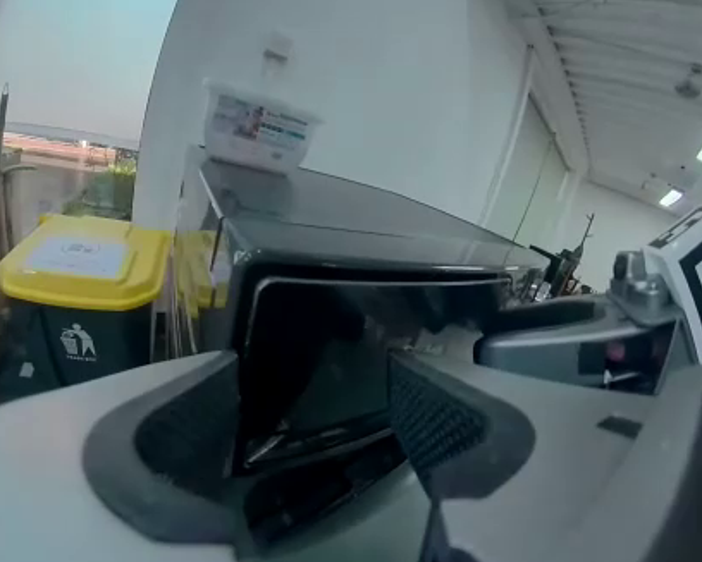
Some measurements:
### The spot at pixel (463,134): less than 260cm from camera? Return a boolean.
true

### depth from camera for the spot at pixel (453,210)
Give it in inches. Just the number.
67.9

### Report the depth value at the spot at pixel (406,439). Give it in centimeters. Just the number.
9.0

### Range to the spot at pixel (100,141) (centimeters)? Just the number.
60.3

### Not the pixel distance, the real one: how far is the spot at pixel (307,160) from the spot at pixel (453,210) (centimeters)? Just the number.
119.1

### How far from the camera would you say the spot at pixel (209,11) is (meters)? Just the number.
0.443

